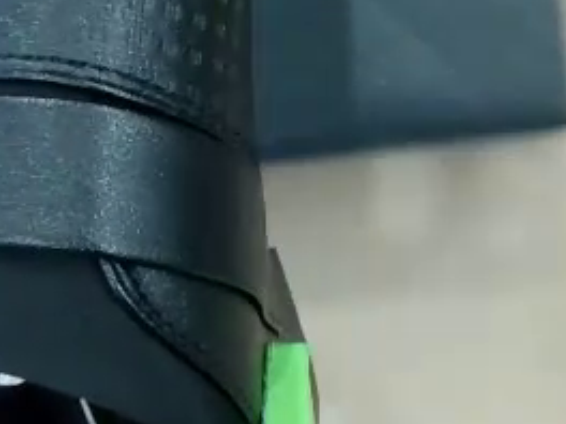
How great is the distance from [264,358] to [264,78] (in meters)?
0.198

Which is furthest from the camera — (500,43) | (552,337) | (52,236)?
(552,337)

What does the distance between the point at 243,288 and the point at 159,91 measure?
33mm

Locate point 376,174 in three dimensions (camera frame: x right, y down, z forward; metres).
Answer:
(0.045, -0.018, 0.371)

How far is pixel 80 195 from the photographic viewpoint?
103mm

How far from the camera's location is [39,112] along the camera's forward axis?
4.11 inches

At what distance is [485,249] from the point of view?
1.180 ft

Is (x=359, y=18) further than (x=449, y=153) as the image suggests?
No

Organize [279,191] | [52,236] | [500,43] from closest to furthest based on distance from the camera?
[52,236] < [500,43] < [279,191]

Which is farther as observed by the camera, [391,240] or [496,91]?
[391,240]

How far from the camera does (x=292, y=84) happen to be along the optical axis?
1.021ft

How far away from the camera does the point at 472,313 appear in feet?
1.182

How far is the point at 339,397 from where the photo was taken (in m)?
0.373

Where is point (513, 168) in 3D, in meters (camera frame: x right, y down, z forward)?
(0.109, -0.020, 0.358)

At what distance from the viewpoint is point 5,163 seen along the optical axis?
101mm

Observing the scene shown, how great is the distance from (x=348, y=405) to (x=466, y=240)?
0.321 feet

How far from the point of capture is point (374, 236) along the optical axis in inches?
14.60

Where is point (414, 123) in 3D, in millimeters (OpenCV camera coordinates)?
(53, -35, 306)

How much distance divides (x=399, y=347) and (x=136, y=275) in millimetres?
278

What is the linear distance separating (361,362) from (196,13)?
0.908 feet

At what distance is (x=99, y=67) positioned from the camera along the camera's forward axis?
10.8 cm

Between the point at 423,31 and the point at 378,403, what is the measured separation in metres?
0.179

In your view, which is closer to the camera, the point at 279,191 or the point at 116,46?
the point at 116,46
